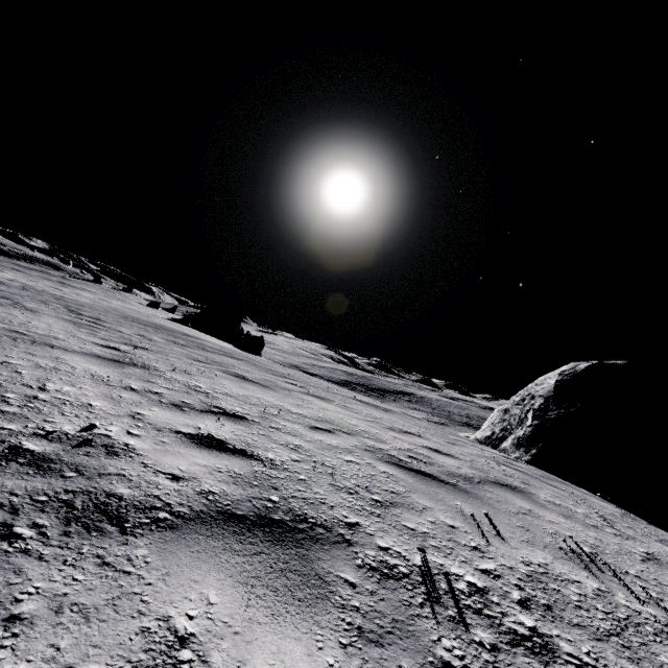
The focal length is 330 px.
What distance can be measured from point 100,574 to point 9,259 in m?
68.6

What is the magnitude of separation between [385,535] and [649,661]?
1.47 meters

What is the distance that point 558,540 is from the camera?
3.20m

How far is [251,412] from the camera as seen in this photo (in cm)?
426

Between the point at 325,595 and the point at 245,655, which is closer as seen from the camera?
the point at 245,655

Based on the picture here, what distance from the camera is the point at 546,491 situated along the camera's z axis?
5.59 meters

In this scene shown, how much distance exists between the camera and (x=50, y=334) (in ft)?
17.3

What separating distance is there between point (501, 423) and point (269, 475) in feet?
40.1

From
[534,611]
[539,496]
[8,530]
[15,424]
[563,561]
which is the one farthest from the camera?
[539,496]

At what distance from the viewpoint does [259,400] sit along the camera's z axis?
523cm

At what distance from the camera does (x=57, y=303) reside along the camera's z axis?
1104 centimetres

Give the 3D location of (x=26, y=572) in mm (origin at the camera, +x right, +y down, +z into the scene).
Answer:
(-1013, 786, 1101)

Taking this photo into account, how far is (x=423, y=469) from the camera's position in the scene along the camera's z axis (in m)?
4.14

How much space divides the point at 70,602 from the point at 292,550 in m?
0.94

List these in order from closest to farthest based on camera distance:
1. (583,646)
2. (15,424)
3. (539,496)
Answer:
(583,646)
(15,424)
(539,496)

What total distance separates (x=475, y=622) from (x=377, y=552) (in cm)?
56

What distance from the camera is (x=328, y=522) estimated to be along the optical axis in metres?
2.10

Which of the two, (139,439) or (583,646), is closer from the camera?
(583,646)

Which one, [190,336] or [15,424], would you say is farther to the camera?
[190,336]

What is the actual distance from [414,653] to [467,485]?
3070 mm

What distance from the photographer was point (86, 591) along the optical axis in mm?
1105

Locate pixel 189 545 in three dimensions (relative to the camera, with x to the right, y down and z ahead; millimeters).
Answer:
(-647, 946, 1494)

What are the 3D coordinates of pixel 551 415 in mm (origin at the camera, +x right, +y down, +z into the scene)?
(6755, 2543, 10367)
